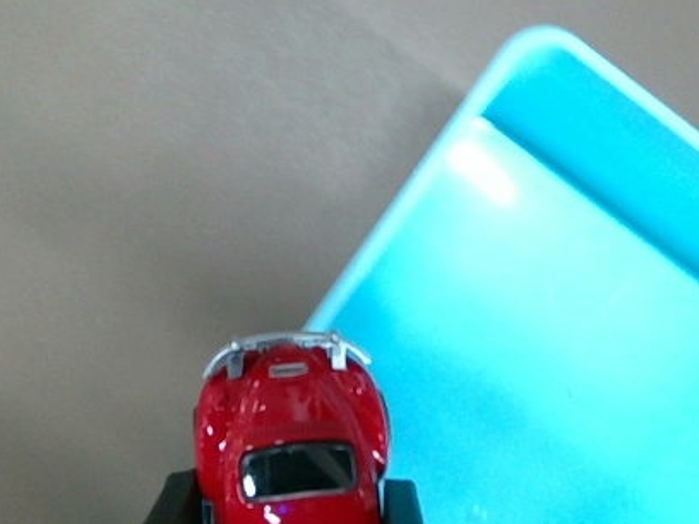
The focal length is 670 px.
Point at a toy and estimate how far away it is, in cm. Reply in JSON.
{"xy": [292, 425], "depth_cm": 14.7}
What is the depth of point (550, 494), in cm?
30.4
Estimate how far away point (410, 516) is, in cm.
13.7
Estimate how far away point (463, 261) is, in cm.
29.2
